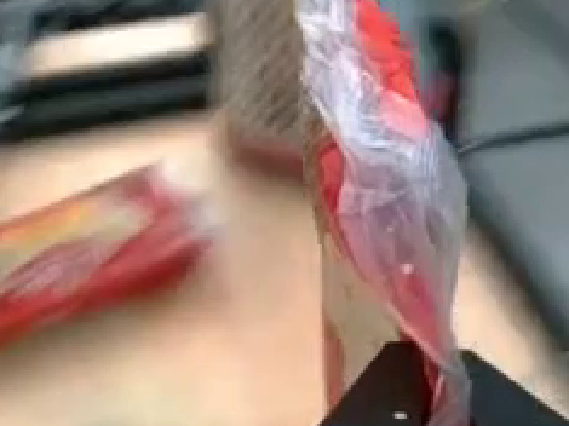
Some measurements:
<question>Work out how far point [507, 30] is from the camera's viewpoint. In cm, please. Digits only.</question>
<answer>251.9</answer>
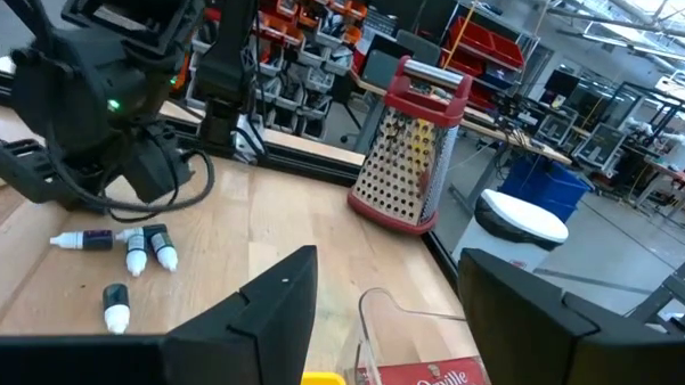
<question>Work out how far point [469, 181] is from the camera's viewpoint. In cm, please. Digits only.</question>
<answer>368.2</answer>
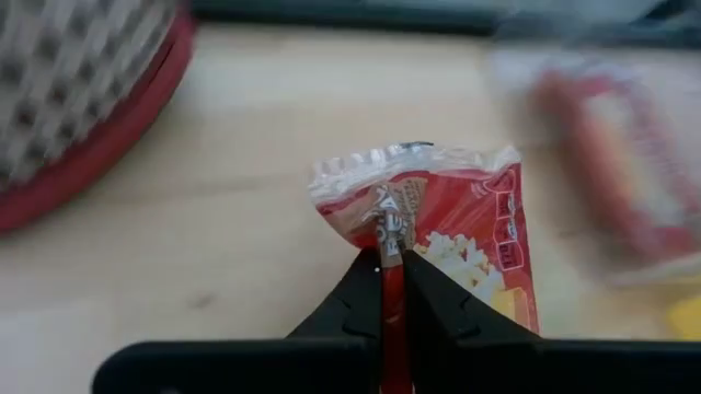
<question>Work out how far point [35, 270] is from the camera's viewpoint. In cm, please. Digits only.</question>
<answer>15.2</answer>
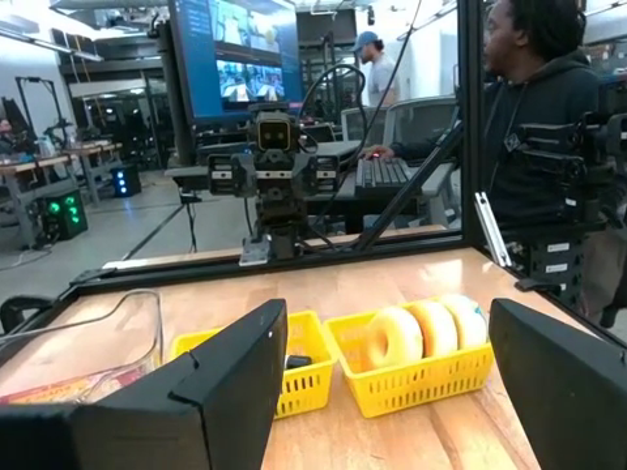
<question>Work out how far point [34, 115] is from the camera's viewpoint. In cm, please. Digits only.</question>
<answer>486.2</answer>
